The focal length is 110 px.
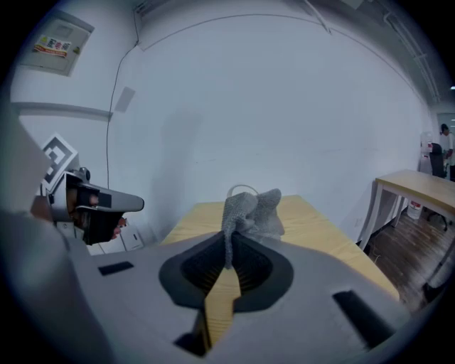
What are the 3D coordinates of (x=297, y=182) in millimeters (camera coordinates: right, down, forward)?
(372, 18, 523)

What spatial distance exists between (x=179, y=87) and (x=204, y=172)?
54.4 centimetres

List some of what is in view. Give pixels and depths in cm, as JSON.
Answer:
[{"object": "grey cloth", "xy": [251, 211], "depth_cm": 10.6}]

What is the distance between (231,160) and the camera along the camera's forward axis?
54.8 cm

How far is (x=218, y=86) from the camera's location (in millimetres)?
466

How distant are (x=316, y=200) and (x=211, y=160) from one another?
65.6cm

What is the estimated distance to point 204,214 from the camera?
473 mm

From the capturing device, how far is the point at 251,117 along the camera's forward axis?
0.49m

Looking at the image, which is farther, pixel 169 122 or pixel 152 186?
pixel 152 186

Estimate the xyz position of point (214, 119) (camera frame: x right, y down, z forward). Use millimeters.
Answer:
(-76, -316, 511)

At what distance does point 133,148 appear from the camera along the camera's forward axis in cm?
60.4

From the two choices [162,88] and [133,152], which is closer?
[162,88]

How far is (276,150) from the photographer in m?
0.51

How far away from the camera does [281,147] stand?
1.635ft

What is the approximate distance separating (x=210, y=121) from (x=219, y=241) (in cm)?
56.8

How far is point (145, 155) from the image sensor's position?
0.61 meters

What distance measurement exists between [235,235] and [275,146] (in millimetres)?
517

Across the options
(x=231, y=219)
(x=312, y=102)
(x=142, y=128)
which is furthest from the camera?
(x=142, y=128)
